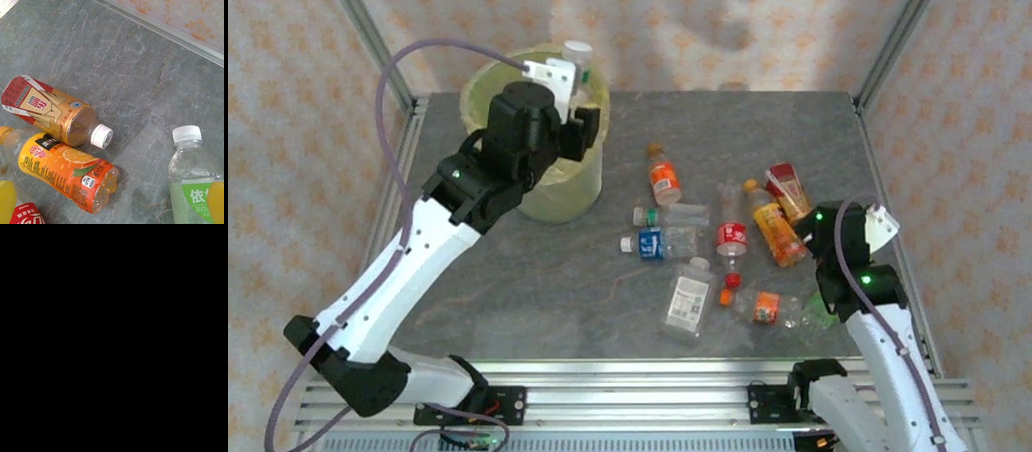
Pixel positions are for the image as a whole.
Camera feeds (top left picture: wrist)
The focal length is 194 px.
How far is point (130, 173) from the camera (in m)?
0.27
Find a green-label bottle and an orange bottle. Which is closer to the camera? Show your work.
Green-label bottle: pixel (193, 184), depth ~ 19.2 cm
Orange bottle: pixel (67, 171), depth ~ 22.9 cm
Compare the depths: 19.2 < 22.9
Closer to the camera: green-label bottle
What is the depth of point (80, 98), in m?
0.34
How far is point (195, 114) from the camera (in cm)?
27.1
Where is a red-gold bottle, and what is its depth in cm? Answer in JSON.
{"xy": [47, 111], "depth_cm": 26.4}
